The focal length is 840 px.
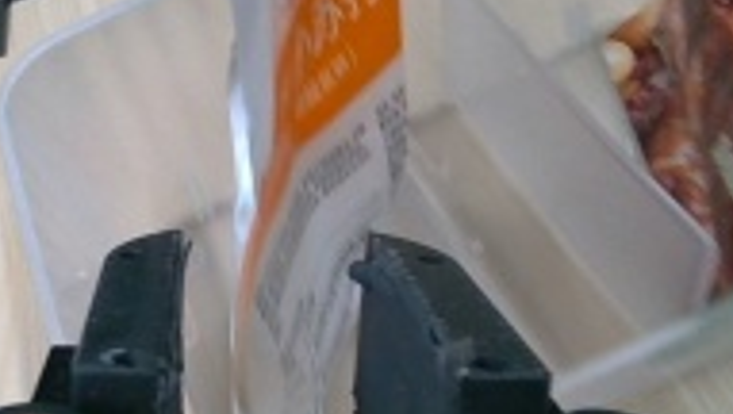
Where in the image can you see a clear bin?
(109, 139)

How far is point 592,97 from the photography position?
31.7 cm

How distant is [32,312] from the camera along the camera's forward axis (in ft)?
0.954

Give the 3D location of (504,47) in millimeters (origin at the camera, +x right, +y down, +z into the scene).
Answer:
(40, -48, 269)

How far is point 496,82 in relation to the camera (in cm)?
28.2

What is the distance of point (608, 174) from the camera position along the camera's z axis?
234mm

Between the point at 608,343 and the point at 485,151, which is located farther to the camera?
the point at 485,151

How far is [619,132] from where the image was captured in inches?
11.97

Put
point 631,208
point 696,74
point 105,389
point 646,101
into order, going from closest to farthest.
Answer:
point 105,389, point 631,208, point 696,74, point 646,101

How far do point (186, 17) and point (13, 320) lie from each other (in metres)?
0.130

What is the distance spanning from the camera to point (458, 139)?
31.3cm

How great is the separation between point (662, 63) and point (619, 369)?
5.06 inches

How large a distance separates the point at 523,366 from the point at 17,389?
241 mm

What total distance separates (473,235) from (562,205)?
0.031m

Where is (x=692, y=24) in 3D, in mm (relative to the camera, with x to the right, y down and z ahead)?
(90, -52, 263)

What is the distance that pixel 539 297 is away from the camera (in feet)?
0.894

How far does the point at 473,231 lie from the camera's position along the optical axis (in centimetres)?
29.0

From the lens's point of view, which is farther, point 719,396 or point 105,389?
point 719,396

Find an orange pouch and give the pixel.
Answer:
(320, 67)
